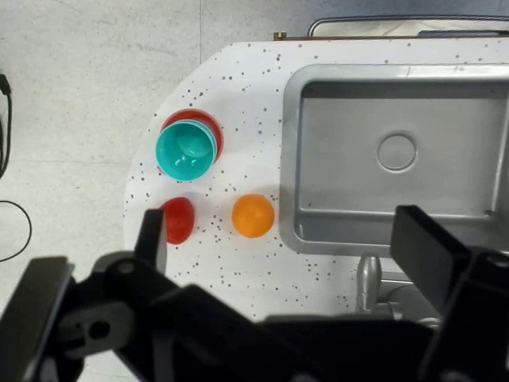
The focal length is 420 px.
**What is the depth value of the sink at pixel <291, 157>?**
The distance between the camera and the sink at pixel <291, 157> comes out to 40.9cm.

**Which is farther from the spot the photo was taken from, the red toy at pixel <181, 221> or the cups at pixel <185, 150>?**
From the camera's viewpoint, the farther of the red toy at pixel <181, 221> and the cups at pixel <185, 150> is the red toy.

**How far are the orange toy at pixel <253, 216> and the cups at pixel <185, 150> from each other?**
The straight-line distance between the orange toy at pixel <253, 216> and the cups at pixel <185, 150> is 9.5cm.

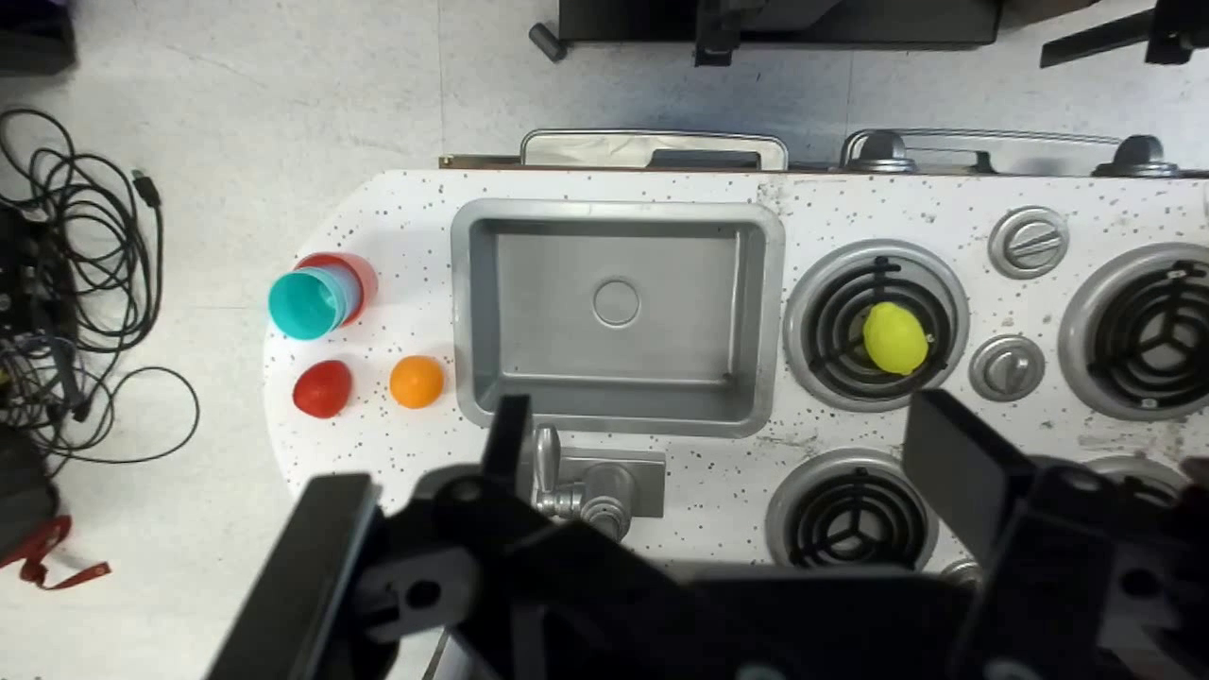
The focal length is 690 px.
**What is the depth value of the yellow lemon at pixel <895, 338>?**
The distance between the camera and the yellow lemon at pixel <895, 338> comes out to 48.7cm.

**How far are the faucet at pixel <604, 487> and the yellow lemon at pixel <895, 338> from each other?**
The straight-line distance between the faucet at pixel <604, 487> and the yellow lemon at pixel <895, 338> is 23.5cm.

